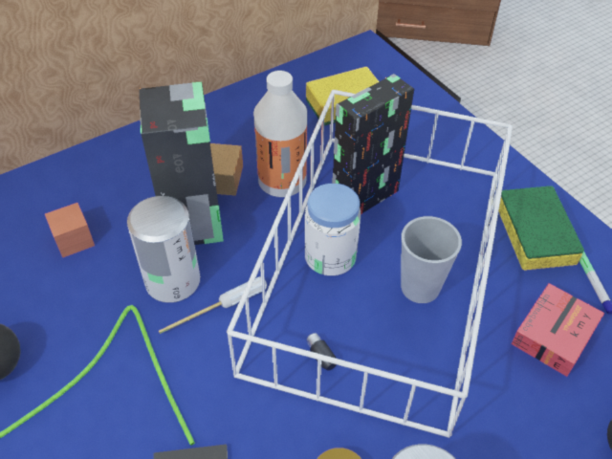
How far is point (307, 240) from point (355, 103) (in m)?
0.168

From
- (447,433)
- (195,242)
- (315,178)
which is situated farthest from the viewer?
(315,178)

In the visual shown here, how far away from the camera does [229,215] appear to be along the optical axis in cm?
91.9

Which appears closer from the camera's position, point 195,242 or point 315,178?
point 195,242

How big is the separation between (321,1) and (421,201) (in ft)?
1.220

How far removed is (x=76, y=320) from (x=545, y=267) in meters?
0.567

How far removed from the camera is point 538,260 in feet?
2.790

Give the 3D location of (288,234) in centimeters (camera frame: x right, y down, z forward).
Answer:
(-2.2, 0.7, 87.6)

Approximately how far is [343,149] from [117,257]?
1.023 ft

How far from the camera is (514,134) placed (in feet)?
7.773

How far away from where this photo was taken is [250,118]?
1.042m

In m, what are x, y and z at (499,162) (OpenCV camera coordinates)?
(0.261, -0.091, 0.945)

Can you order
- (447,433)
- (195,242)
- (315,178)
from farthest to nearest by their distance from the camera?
(315,178)
(195,242)
(447,433)

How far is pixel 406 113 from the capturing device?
0.837 metres

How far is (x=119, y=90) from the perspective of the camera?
982 millimetres

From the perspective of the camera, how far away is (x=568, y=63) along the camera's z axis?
262.1 centimetres

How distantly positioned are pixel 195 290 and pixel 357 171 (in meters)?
0.241

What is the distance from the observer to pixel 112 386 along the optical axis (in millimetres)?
760

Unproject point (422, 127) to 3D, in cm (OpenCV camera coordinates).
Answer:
(17.1, -15.0, 103.1)

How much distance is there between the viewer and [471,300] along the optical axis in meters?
0.829

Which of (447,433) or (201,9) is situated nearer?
(447,433)

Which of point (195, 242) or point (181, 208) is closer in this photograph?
point (181, 208)

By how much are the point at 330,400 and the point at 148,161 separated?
32.4 centimetres
